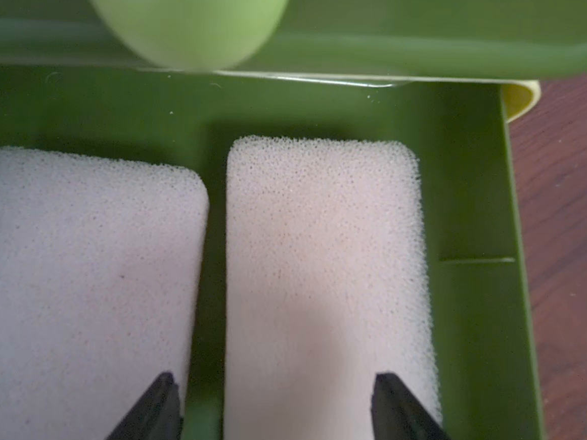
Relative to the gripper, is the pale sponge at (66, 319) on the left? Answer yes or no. Yes
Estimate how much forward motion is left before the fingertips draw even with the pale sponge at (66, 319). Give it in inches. 0.4 in
